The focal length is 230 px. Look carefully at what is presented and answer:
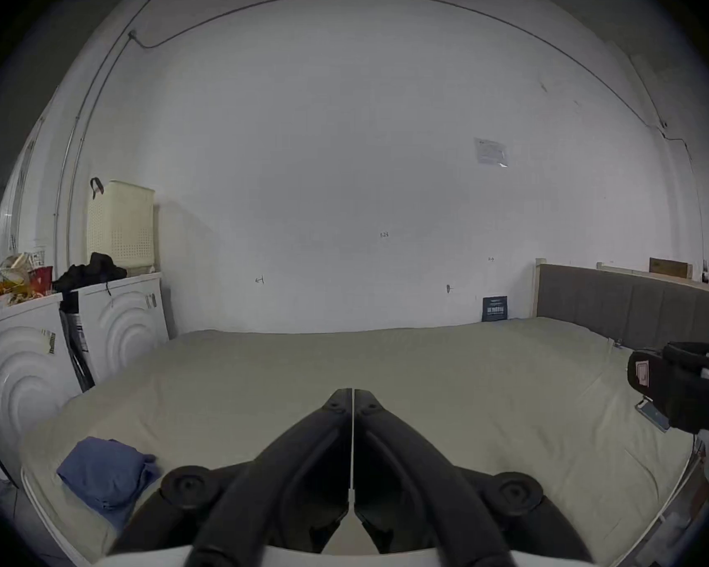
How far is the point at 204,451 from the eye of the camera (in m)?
0.321

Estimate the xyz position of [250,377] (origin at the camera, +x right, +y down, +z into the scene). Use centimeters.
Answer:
(-32.2, 28.9, 63.8)

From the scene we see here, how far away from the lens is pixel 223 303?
1148 millimetres

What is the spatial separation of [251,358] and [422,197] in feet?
3.516

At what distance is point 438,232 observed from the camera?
113.3cm

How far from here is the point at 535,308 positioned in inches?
43.63

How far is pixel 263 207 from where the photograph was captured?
1.104 meters

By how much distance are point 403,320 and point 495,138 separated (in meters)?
1.226

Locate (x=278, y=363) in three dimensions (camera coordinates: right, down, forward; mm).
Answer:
(-267, 277, 761)

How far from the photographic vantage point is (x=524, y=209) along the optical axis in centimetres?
112.0

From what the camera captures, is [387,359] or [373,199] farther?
[373,199]

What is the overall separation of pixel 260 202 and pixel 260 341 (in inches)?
27.17

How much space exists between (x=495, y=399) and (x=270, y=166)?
134.0 centimetres

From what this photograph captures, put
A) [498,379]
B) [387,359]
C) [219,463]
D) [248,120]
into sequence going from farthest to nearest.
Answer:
[248,120], [387,359], [498,379], [219,463]

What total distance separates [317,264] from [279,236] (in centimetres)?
24.4

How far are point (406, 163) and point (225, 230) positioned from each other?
1.007 metres

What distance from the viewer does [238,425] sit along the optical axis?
0.417 metres

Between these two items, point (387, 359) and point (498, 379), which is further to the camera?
point (387, 359)

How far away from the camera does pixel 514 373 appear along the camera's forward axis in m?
0.566

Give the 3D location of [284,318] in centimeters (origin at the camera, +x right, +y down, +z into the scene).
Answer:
(-36.0, 18.0, 116.2)

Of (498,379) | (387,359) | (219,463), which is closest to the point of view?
(219,463)

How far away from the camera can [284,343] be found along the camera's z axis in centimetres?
96.5
